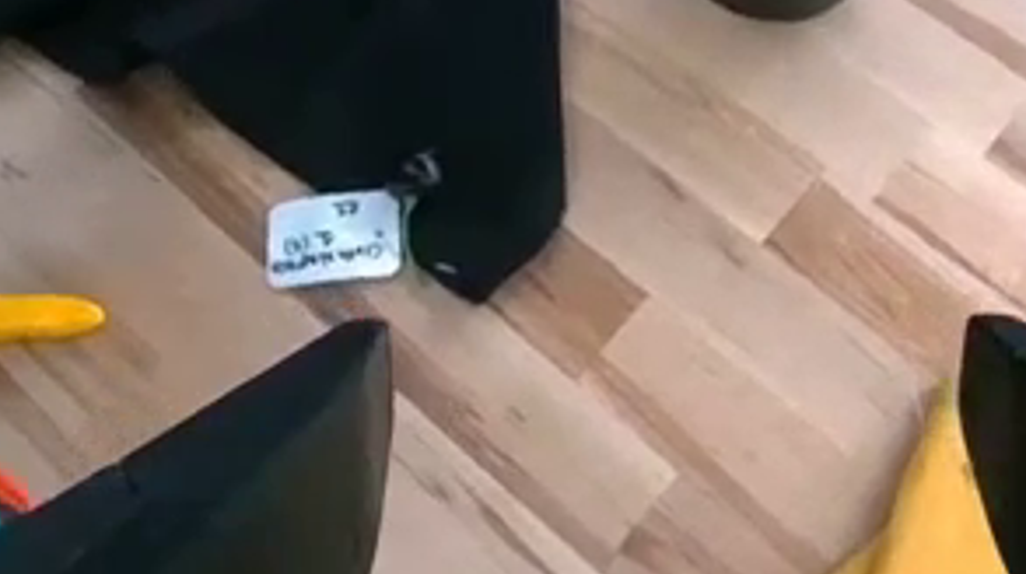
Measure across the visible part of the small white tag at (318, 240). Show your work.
Physical span ≈ 5.1 cm
Endpoints: (268, 246), (400, 231)
Span in pixels = √((400 − 268)² + (246 − 231)²) = 133 px
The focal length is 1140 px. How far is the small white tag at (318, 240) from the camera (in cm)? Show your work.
Depth = focal length × physical span ÷ span in pixels = 1140 × 5.1 ÷ 133 = 43.7 cm
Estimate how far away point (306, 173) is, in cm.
44.3
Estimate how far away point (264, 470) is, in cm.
7.4
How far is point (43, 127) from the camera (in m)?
0.452
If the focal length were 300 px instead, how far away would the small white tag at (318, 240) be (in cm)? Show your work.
Depth = focal length × physical span ÷ span in pixels = 300 × 5.1 ÷ 133 = 11.5 cm
